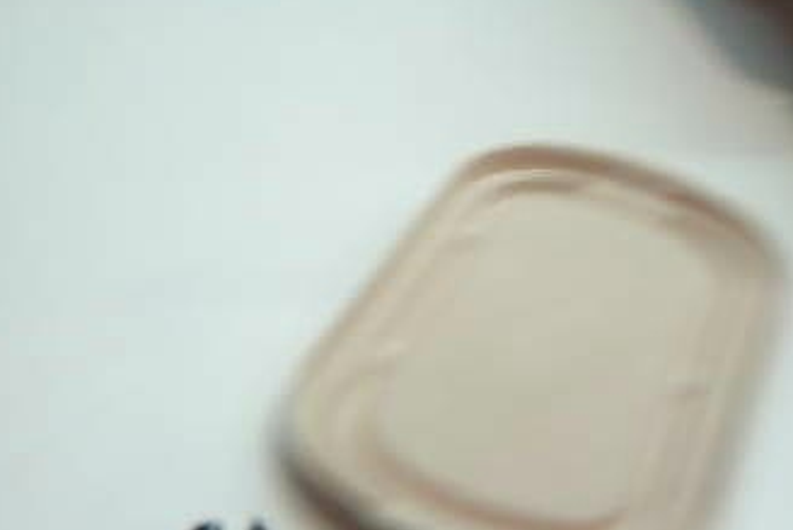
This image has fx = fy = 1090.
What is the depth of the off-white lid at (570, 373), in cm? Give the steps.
Physical size ≈ 11.9 cm
Edge pixels: (366, 293), (728, 435)
Apparent size = √((728 − 366)² + (435 − 293)²) = 389 px
Distance from the camera = focal length × physical size ÷ apparent size = 1090 × 11.9 ÷ 389 = 33.3 cm
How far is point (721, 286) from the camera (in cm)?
37.9
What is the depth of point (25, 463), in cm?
30.6
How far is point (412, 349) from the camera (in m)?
0.345
